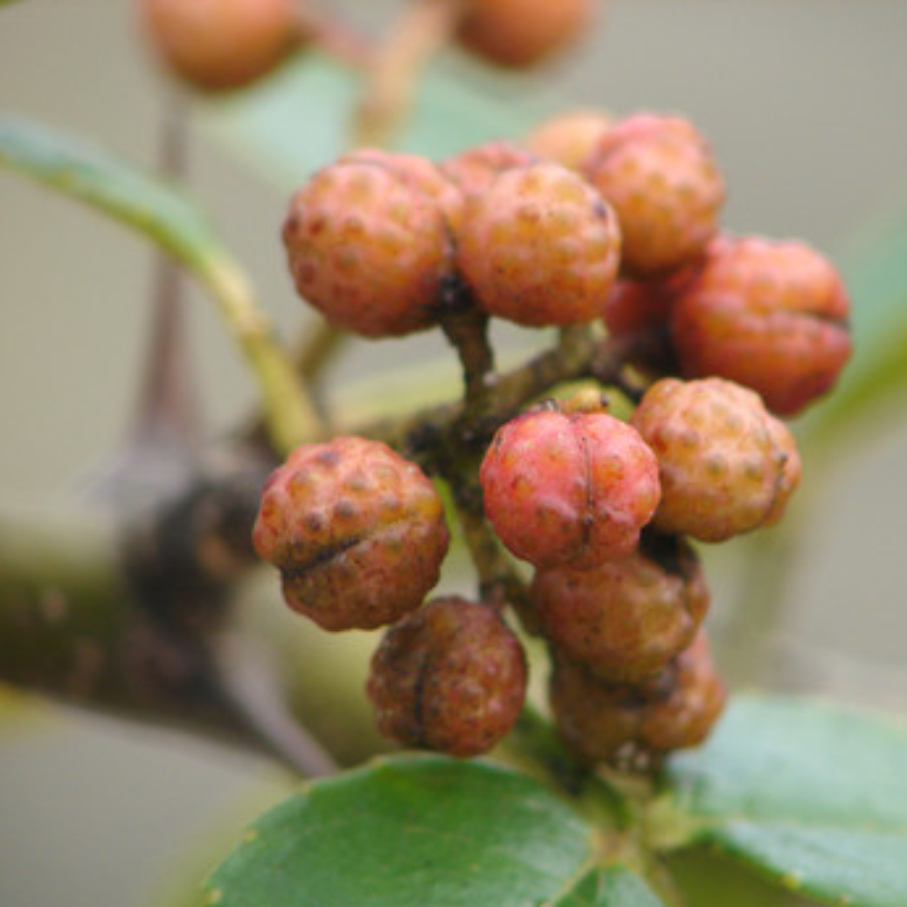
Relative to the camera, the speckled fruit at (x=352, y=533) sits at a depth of 0.06 m.
